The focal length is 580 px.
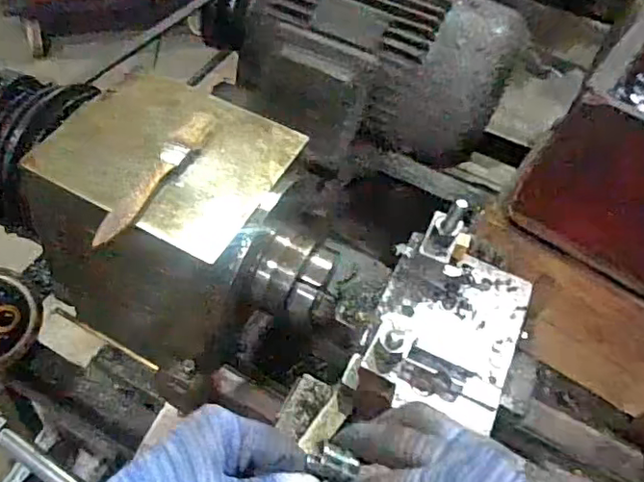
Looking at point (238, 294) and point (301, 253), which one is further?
point (238, 294)

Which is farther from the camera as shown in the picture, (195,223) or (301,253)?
(301,253)

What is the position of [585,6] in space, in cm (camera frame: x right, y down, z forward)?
(47.2, -43.3, 118.0)

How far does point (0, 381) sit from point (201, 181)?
35.5 cm

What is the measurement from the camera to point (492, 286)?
54.9 cm

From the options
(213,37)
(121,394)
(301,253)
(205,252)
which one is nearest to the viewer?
(205,252)

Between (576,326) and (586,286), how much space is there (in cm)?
5.4

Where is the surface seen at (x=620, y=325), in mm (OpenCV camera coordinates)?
(298, 88, 658)

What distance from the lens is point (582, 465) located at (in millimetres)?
554

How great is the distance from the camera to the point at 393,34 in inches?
25.99

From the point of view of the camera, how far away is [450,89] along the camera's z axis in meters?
0.663

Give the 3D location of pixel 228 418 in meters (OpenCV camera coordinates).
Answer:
(-0.050, 0.093, 0.301)

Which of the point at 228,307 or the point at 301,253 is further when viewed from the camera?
the point at 228,307

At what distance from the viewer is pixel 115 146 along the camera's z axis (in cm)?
45.5

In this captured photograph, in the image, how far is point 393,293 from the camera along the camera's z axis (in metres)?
0.523

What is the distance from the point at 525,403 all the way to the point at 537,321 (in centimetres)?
17.0

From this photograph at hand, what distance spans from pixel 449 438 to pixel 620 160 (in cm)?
40.9

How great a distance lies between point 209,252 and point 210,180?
0.215 ft

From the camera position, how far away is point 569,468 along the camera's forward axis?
55.4 centimetres

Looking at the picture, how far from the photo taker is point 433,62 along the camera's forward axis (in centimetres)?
64.7

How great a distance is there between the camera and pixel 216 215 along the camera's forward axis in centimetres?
41.4

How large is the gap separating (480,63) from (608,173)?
0.166 m

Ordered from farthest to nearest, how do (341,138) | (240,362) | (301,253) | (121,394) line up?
(341,138) > (121,394) > (240,362) > (301,253)
